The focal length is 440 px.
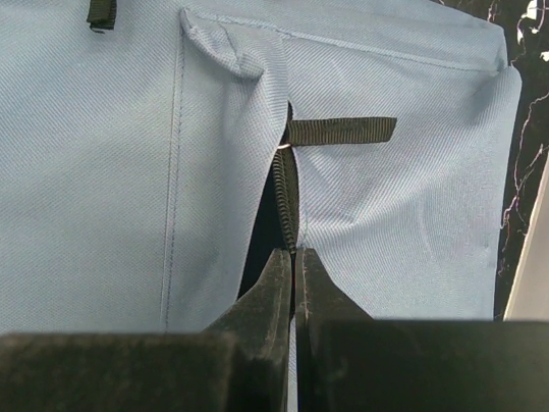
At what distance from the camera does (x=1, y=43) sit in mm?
201

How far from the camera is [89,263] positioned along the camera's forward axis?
0.709 feet

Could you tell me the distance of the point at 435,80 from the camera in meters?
0.230

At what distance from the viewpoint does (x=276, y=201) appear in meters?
0.165

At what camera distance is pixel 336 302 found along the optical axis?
9.4 centimetres

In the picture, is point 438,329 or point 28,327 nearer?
point 438,329

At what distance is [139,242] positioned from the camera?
217mm

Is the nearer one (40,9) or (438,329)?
(438,329)

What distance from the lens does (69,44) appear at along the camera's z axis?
8.23 inches

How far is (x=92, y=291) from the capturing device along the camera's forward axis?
218 mm

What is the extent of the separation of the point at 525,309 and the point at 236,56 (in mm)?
439

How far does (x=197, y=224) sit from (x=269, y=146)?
62 mm

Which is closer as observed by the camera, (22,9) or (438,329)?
(438,329)

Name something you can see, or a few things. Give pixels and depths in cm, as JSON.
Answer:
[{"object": "bag", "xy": [21, 154], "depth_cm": 20.6}]

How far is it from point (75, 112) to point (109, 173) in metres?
0.032

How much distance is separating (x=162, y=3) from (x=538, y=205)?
1.387 feet

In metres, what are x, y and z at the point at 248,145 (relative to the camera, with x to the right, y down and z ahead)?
(-0.011, -0.025, 0.181)

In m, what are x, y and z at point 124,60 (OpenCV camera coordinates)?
(-0.071, -0.069, 0.213)
